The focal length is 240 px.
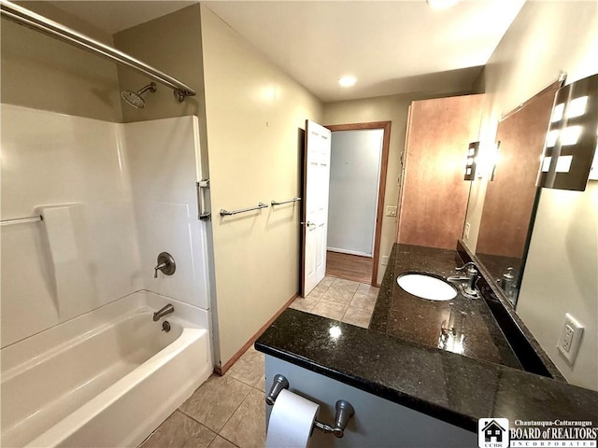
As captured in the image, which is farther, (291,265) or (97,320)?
(291,265)

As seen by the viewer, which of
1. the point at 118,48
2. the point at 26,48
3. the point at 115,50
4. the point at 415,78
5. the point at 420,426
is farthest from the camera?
the point at 415,78

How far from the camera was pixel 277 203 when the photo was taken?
7.43 feet

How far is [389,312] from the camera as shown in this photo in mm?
1116

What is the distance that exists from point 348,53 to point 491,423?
7.17 feet

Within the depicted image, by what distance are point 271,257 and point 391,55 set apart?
198 cm

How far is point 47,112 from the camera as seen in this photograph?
1.37 metres

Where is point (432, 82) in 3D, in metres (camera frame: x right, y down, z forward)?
(1.34, -1.42, 2.37)

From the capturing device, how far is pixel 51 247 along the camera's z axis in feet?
4.70

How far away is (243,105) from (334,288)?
247 cm

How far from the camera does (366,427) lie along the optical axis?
1.94ft

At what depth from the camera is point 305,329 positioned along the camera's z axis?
708 mm

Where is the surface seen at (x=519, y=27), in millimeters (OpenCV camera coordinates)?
(1203, -1075, 1286)

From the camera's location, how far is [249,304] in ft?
6.72

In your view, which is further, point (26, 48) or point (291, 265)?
point (291, 265)

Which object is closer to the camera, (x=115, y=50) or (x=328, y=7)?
(x=115, y=50)

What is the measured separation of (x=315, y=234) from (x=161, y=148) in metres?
1.95

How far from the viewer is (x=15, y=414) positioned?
1311 mm

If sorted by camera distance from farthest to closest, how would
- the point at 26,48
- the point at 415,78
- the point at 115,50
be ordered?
the point at 415,78, the point at 26,48, the point at 115,50

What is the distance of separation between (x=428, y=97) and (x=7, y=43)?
3.28m

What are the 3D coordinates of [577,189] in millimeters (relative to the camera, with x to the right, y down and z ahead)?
(755, -92, 637)

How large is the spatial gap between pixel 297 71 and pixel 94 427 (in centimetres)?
278

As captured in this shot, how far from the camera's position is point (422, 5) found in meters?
1.29
